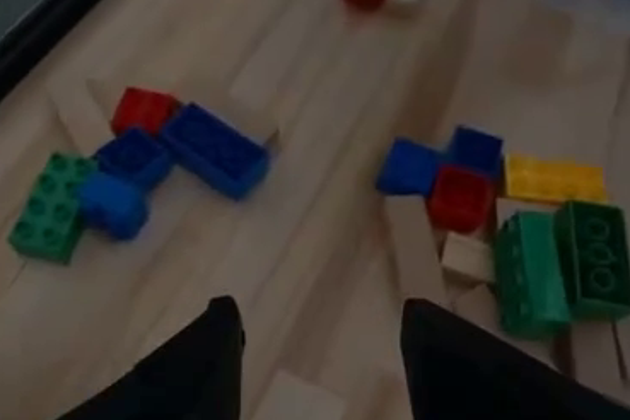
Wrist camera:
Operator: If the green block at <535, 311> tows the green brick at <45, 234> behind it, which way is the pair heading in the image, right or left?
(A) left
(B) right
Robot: B
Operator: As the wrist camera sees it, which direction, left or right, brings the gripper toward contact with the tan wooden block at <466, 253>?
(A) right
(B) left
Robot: A
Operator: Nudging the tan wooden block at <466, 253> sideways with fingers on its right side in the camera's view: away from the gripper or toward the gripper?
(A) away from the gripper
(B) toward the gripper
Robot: B
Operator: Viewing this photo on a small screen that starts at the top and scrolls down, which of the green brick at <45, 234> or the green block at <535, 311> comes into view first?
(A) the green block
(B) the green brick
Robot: B
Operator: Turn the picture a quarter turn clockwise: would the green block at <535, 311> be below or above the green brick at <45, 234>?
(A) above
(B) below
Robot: B
